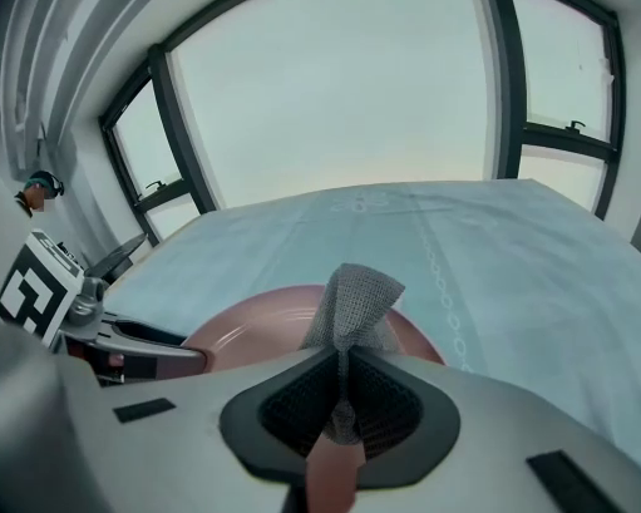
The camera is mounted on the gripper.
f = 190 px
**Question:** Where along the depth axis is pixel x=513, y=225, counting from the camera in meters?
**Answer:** Roughly 0.232 m

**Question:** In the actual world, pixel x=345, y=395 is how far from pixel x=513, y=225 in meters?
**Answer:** Roughly 0.377 m

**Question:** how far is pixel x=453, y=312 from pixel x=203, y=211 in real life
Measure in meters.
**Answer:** Roughly 1.375 m

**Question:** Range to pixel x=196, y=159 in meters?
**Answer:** Roughly 1.022 m

